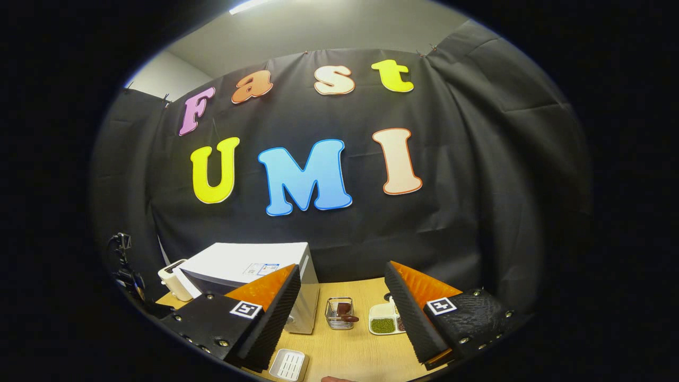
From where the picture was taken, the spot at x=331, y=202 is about 0.670 m away.
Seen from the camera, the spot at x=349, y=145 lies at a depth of 0.663 m.
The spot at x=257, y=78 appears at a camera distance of 0.599 m.
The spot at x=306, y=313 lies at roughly 0.353 m from the camera.
